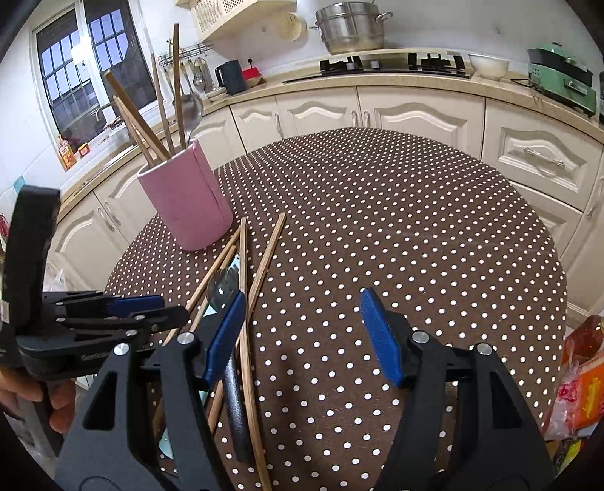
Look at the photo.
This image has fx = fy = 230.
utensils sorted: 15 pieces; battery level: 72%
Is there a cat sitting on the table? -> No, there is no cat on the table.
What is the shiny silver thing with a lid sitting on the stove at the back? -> A metal cooking pot
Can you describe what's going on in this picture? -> Black grippers with blue tips reach over a round table with a polka-dot cover, where chopsticks and utensils lie beside a pink cup in a kitchen.
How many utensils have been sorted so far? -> 15 pieces have been sorted so far.
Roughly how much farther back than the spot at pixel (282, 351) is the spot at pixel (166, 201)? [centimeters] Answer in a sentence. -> The extra depth of the spot at pixel (166, 201) over the spot at pixel (282, 351) is 6.8 centimetres.
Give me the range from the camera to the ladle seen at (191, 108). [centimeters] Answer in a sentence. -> In this image, the depth of the ladle seen at (191, 108) is roughly 22.4 centimetres.
